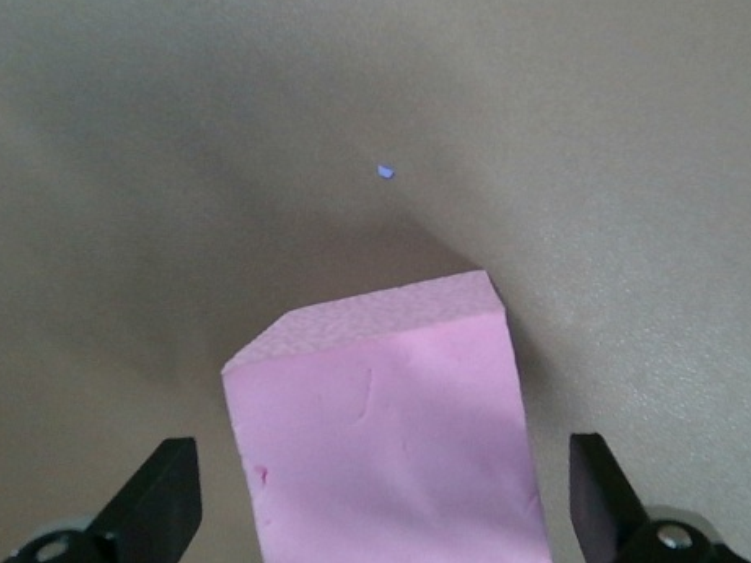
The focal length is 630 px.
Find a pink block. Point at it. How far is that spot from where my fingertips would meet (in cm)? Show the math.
Where the fingertips would meet: at (385, 443), depth ≈ 16.4 cm
Pink block: at (378, 415), depth ≈ 12.8 cm
Ahead = object depth - fingertip depth = 12.8 - 16.4 = -3.6 cm
Right of the fingertips ≈ 0.1 cm
Down from the fingertips ≈ -1.9 cm
Straight-line distance = √(ahead² + right² + down²) = √((-3.6)² + 0.1² + (-1.9)²) = 4.1 cm
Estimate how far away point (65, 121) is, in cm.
18.8
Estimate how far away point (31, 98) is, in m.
0.19
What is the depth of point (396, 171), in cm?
18.6
